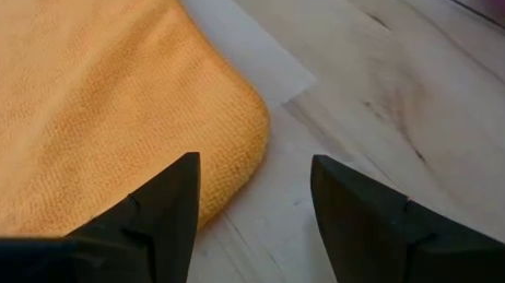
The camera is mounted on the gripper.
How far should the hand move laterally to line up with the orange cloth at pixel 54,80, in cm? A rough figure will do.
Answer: 10 left
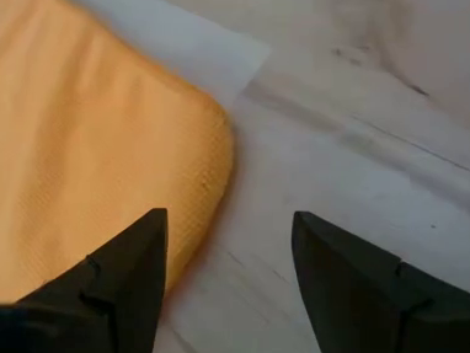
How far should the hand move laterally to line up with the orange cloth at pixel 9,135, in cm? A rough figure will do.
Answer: 11 left
